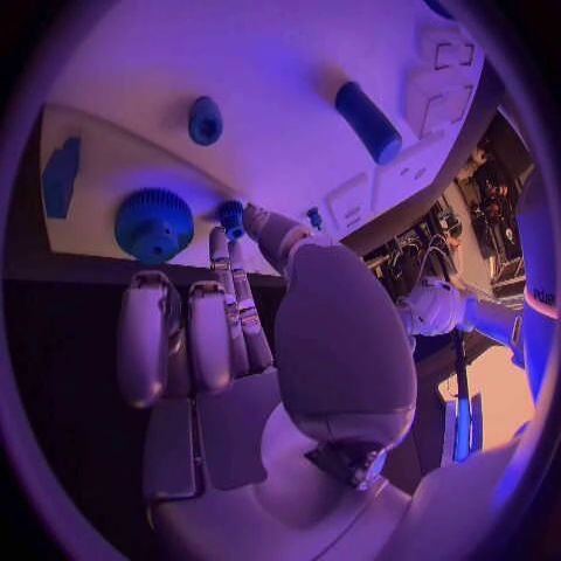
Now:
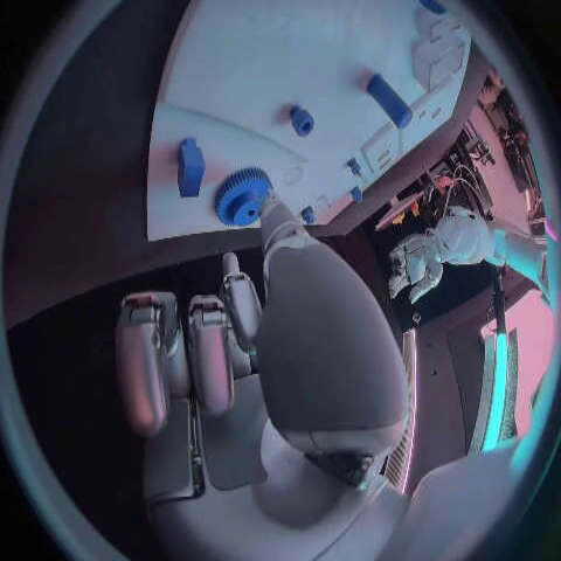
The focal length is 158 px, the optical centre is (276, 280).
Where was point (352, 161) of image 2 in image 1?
[313, 211]
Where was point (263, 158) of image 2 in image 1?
[176, 179]
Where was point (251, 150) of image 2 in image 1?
[156, 163]
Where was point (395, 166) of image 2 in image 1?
[365, 227]
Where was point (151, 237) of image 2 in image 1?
[55, 246]
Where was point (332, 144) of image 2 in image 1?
[283, 180]
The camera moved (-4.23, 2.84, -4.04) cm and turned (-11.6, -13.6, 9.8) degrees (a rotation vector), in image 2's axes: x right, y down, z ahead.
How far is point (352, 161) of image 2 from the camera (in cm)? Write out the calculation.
Same point in image 1: (313, 211)
Lens distortion: too large to triangulate
Depth ≈ 18.4 cm
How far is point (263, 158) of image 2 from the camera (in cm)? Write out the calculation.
Same point in image 1: (176, 179)
Lens distortion: too large to triangulate
Depth ≈ 12.5 cm
